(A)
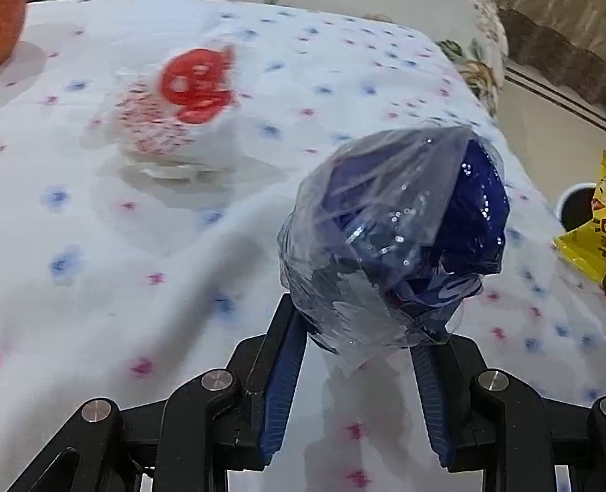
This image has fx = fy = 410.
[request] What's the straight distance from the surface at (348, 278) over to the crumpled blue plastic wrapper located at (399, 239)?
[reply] 0.013 m
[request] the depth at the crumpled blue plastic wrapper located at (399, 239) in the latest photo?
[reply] 0.066 m
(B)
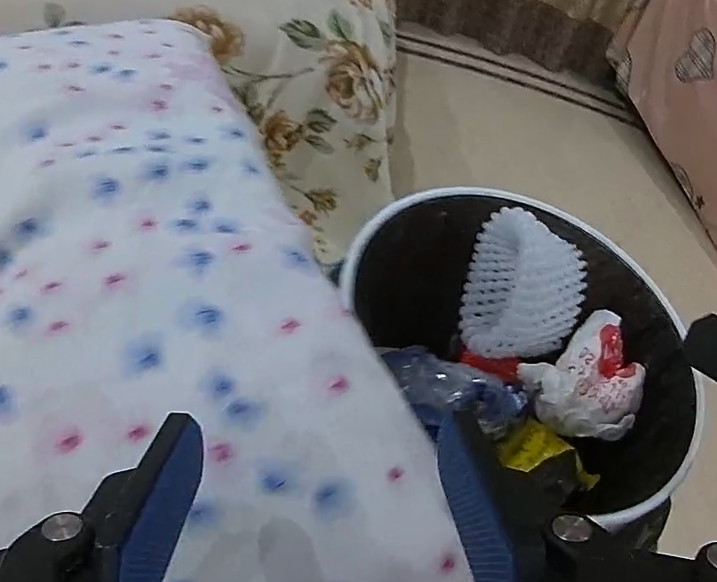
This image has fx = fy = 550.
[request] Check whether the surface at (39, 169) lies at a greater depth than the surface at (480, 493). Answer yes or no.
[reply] yes
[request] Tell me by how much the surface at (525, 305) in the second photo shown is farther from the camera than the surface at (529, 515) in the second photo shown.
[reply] 0.202 m
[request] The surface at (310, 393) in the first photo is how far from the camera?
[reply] 0.142 m
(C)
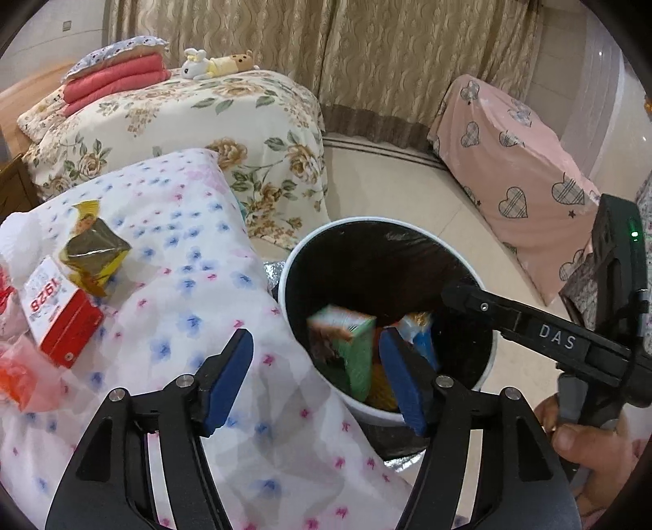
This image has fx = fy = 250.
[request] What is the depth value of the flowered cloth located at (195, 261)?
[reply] 0.169 m
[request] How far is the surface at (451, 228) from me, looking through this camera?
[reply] 1.133 m
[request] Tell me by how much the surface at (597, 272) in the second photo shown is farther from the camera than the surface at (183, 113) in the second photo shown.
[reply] 0.054 m
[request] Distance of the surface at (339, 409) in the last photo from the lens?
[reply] 0.121 m
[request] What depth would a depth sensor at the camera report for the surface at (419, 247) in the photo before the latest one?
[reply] 0.310 m
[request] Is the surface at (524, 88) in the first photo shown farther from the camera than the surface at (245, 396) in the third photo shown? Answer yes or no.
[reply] yes
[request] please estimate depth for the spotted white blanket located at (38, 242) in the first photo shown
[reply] 0.154 m
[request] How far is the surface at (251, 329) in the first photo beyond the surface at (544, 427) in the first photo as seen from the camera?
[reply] 0.094 m
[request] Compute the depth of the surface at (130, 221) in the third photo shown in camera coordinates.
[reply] 0.186 m
